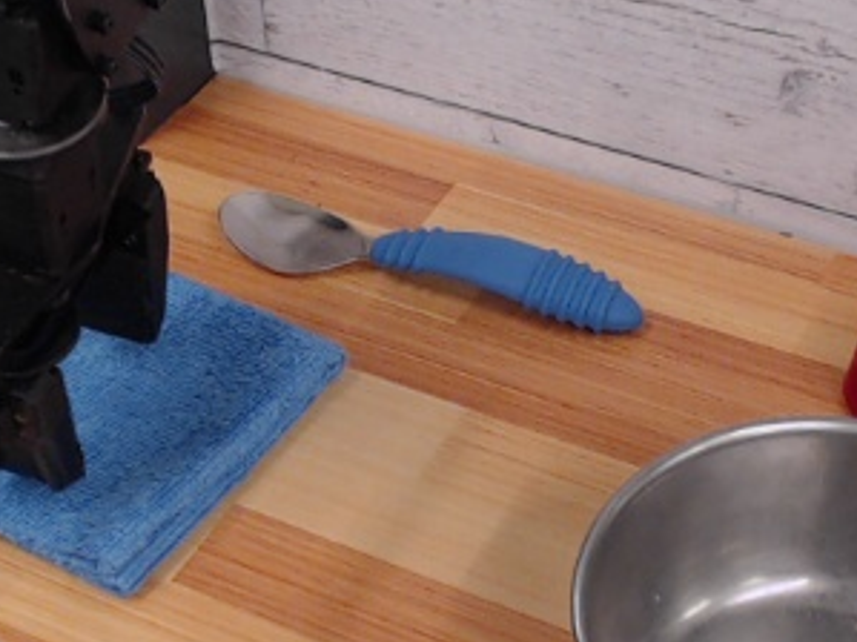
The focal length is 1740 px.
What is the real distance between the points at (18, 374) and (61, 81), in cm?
7.4
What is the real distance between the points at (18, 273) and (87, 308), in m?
0.074
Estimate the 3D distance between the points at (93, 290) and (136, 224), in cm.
3.5
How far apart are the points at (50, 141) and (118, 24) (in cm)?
3.0
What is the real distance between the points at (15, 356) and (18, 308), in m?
0.013
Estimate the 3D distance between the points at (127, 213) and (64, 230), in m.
0.046
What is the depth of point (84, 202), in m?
0.417
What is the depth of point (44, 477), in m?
0.445
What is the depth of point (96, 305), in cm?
48.7
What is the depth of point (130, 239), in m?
0.457
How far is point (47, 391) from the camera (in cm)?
41.7
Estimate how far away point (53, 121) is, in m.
0.381
